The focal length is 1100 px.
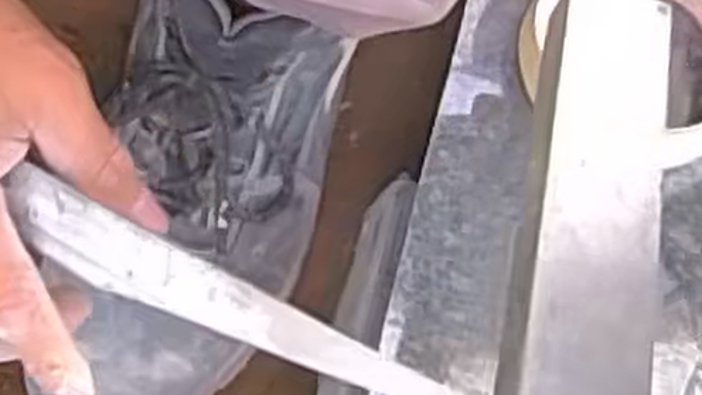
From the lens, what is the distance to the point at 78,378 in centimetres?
33.3

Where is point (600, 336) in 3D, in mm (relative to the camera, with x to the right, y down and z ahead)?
(71, 39, 338)

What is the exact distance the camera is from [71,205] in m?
0.319

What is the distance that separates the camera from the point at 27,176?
32.5 cm

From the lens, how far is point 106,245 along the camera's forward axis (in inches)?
12.26

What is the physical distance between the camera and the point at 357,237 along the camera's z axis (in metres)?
0.551

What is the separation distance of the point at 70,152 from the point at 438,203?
0.580ft

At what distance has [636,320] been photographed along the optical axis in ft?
1.123

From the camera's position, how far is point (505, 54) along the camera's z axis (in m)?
0.475

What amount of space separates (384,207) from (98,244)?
8.71 inches

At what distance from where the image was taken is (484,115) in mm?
467

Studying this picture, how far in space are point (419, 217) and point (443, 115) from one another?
0.045 metres

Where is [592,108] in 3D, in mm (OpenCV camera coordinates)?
(80, -31, 384)

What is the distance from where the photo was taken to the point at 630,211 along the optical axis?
0.363 meters

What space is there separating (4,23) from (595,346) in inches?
7.76

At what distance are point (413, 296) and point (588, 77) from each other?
113mm

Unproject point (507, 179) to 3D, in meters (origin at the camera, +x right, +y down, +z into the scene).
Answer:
(0.062, -0.008, 0.461)
